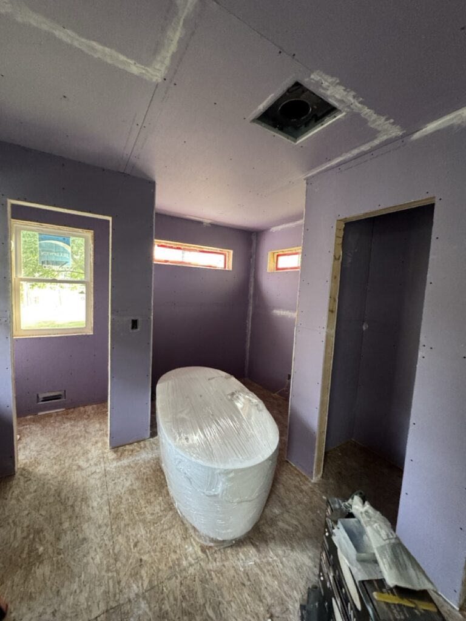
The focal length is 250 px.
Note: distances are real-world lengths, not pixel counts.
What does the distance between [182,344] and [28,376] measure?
176cm

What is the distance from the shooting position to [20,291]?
8.61 ft

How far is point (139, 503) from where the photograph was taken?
1704mm

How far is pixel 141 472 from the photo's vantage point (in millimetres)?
1988

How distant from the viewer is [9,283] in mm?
1759

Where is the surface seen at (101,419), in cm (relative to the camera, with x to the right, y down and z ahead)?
(-146, 122, 274)

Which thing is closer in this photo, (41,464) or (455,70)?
(455,70)

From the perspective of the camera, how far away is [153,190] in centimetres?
222

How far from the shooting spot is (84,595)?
118 centimetres

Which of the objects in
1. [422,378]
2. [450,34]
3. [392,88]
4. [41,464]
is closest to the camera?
[450,34]

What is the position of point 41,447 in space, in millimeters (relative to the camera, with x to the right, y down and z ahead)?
(-1725, 1233, 2219)

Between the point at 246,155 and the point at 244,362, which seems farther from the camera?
the point at 244,362

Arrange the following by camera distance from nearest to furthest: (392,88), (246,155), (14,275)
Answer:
(392,88) → (246,155) → (14,275)

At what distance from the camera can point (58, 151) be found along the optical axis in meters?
1.78

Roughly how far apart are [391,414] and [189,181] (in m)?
2.78

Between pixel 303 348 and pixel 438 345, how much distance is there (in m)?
0.92

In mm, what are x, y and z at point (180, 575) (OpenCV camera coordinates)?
(-274, 1385, 1285)

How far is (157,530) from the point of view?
152 cm

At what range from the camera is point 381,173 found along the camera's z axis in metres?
1.52

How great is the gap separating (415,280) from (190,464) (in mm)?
2240

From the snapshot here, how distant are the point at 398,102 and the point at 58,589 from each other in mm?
2836

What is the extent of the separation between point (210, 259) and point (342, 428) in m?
2.72

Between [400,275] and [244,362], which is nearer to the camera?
[400,275]
